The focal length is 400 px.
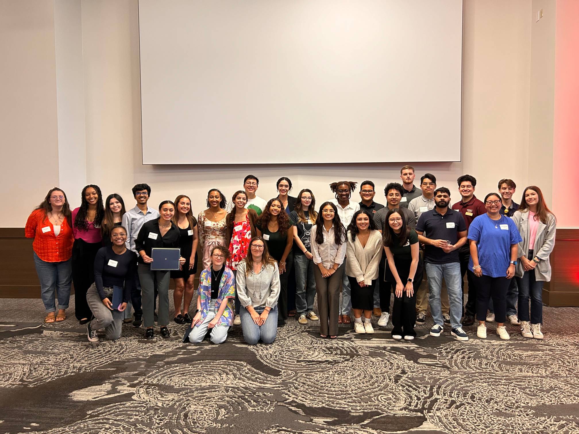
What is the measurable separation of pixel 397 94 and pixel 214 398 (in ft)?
16.5

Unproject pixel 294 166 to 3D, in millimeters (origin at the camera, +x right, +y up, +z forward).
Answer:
(84, 796, 6316)

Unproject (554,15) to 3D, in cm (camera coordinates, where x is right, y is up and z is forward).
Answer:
(362, 275, 544)

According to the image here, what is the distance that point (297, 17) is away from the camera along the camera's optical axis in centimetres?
609

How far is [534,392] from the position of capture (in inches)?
112

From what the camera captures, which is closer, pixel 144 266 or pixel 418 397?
pixel 418 397

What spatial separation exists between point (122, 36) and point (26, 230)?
3.53 m

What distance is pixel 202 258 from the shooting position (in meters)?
4.34

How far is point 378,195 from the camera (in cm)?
631

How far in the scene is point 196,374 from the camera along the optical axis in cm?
314

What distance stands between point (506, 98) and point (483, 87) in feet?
1.25

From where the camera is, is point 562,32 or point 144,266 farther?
point 562,32

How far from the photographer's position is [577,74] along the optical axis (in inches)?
212

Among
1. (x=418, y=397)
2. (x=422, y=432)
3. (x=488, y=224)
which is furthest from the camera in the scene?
(x=488, y=224)

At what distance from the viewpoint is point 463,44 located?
6.13 metres

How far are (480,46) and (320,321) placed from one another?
16.3 feet

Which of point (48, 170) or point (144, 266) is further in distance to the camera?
point (48, 170)

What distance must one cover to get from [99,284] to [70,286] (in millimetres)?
1188

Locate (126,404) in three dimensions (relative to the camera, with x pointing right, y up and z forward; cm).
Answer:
(-111, -128, 270)

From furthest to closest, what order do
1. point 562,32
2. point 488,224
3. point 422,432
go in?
1. point 562,32
2. point 488,224
3. point 422,432

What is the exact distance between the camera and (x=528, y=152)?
611 cm

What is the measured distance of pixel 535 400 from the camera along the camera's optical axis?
274cm

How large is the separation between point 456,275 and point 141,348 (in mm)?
3153
